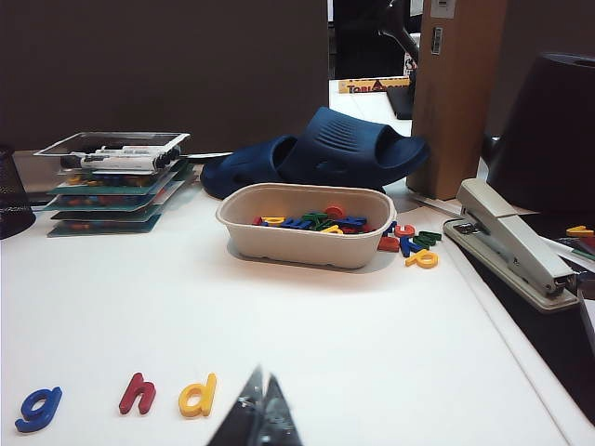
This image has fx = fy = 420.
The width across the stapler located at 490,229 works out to 5.1 centimetres.
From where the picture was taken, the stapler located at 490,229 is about 42.3 centimetres away.
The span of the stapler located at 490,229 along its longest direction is 14.7 centimetres.
